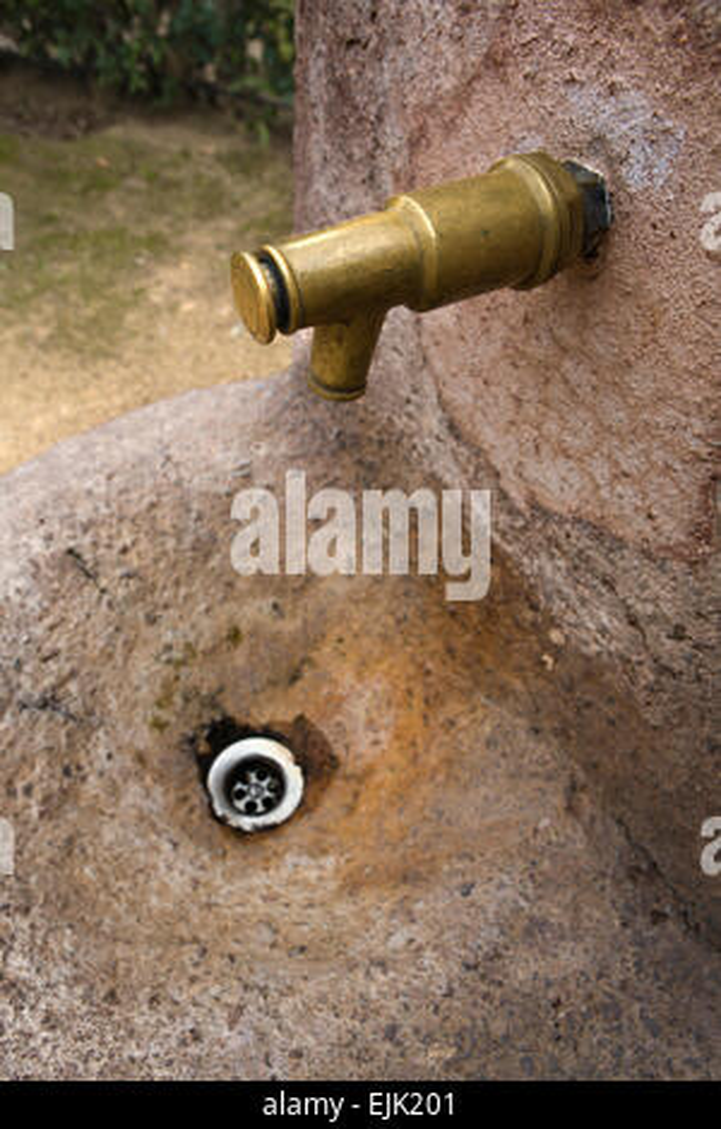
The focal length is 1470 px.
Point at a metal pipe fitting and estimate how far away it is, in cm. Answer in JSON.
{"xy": [419, 260], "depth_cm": 57.2}
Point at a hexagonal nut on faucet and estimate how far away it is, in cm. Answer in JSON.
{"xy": [592, 205], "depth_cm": 60.0}
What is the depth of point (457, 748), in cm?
75.7
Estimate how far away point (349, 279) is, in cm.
56.5
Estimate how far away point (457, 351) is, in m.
0.721
